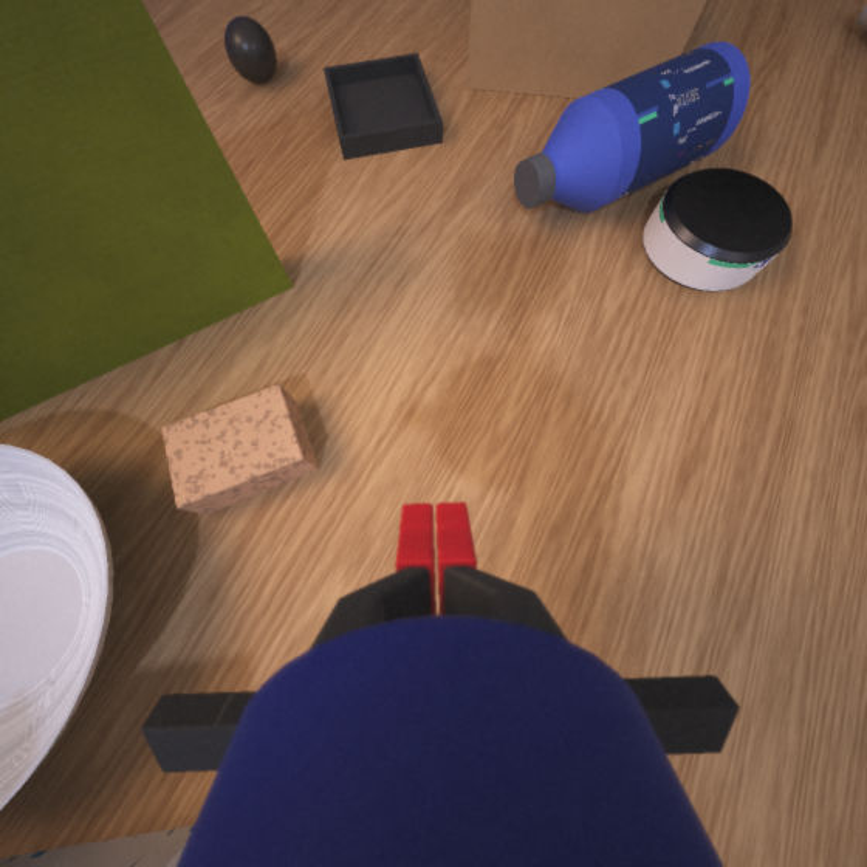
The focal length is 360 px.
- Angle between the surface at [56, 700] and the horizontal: 37 deg
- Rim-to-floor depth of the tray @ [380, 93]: 1.2 centimeters
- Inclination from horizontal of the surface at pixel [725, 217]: 0 deg
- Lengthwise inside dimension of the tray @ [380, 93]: 9.0 centimeters
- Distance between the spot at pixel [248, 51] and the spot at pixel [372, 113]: 11.6 centimeters
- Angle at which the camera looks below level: 71 deg
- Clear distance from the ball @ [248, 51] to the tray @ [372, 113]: 4.7 centimeters
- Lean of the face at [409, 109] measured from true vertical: 90 deg
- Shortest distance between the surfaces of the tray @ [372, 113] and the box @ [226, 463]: 22.9 centimeters
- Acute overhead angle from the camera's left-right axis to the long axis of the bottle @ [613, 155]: 30 deg
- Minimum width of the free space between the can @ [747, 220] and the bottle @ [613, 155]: 1.2 centimeters
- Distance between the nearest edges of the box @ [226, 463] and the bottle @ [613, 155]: 21.3 centimeters
